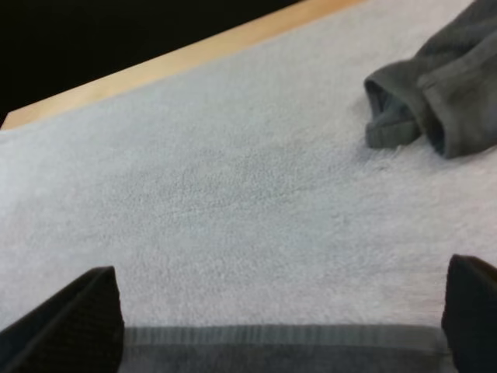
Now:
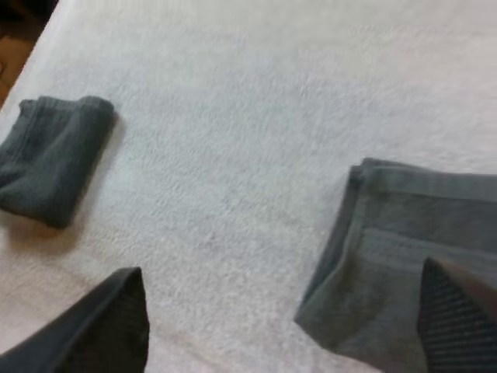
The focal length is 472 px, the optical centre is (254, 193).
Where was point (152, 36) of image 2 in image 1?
[21, 245]
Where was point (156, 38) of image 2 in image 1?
[24, 247]
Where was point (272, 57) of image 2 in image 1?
[132, 243]
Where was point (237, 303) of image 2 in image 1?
out of view
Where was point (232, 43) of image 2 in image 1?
[94, 237]
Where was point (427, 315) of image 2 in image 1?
on the gripper
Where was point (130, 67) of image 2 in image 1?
[1, 283]
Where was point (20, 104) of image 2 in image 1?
out of view
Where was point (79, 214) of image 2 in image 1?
out of view
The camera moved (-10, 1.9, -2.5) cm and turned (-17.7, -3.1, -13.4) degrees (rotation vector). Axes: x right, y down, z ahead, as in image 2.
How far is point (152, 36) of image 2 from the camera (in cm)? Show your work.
In image 1: (21, 245)
Lens distortion: small
With the camera's turn undone = (21, 245) rotated by (17.7, 3.1, 13.4) degrees = (57, 46)
Shift in x = 57 - 152 = -95 px
Pixels from centre = 57 - 254 = -197 px
Depth = (focal length * move right - pixels from centre * move ahead) / shift = (472 * (-10) - (-197) * (-2.5)) / (-95) = (-4720 - 492.5) / (-95) = -5212.5 / (-95) = 54.9 cm
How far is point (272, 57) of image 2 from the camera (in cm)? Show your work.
In image 1: (132, 243)
Lens distortion: small
With the camera's turn undone = (132, 243) rotated by (17.7, 3.1, 13.4) degrees = (165, 70)
Shift in x = 165 - 272 = -107 px
Pixels from centre = 165 - 254 = -89 px
Depth = (focal length * move right - pixels from centre * move ahead) / shift = (472 * (-10) - (-89) * (-2.5)) / (-107) = (-4720 - 222.5) / (-107) = -4942.5 / (-107) = 46.2 cm
